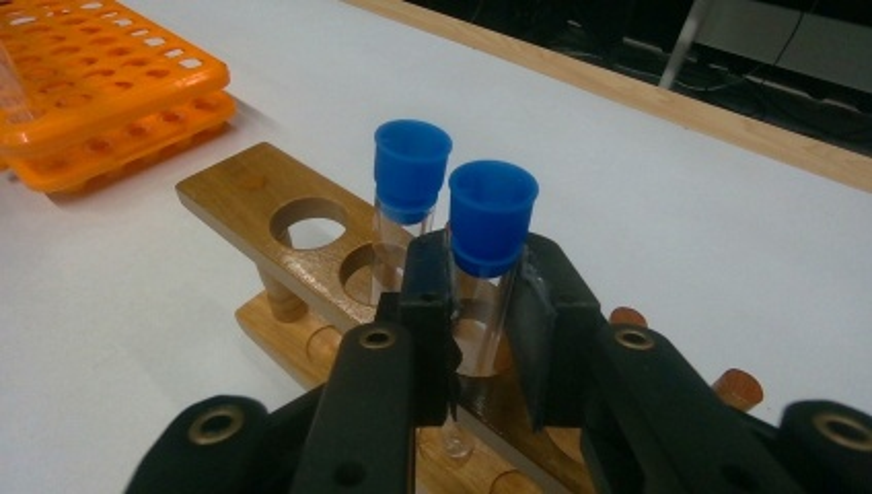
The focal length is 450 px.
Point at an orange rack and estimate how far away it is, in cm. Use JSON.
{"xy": [114, 97], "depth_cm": 24.5}
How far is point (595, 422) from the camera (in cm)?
6.9
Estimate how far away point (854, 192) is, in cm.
29.5
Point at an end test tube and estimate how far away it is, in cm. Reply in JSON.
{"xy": [412, 145], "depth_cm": 8.0}
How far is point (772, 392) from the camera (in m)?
0.193
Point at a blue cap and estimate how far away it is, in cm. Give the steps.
Pixel: (494, 190)
Endpoints: (493, 161), (493, 276)
Apparent span = 276 - 161 = 115 px
Physical span ≈ 1.9 cm
Depth = focal length × physical span / apparent span = 450 × 1.9 / 115 = 7.4 cm
